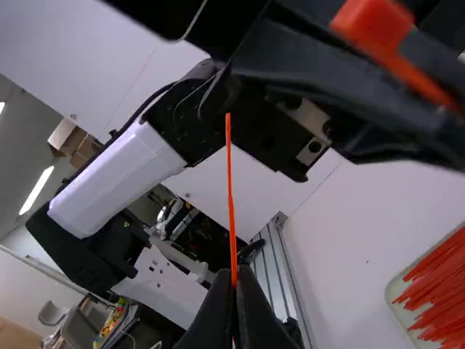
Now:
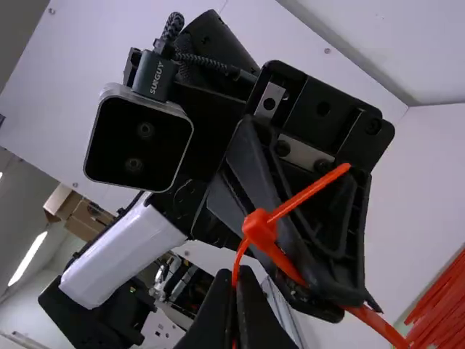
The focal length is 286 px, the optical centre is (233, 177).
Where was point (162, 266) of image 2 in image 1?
[164, 207]
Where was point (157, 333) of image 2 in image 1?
[151, 268]
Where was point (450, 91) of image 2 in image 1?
out of view
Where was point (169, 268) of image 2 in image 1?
[171, 210]
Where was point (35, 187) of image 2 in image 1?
[39, 121]
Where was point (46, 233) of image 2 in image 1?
[52, 167]
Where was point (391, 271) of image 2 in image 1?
[396, 229]
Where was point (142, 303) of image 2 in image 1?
[136, 239]
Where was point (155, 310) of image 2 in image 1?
[149, 247]
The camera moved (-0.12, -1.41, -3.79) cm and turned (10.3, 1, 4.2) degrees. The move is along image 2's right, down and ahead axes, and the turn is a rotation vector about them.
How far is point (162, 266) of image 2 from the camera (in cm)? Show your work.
In image 1: (164, 207)
Lens distortion: small
Corrected for the turn = (164, 207) rotated by (-10.3, -1, -4.2) degrees = (160, 266)
Disparity in x = 160 - 162 = -2 px, too small to triangulate
Estimated depth ≈ 203.1 cm
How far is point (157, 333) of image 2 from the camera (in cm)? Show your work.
In image 1: (151, 268)
Lens distortion: small
Corrected for the turn = (151, 268) rotated by (-10.3, -1, -4.2) degrees = (148, 336)
Disparity in x = 148 - 157 = -9 px, too small to triangulate
Estimated depth ≈ 39.4 cm
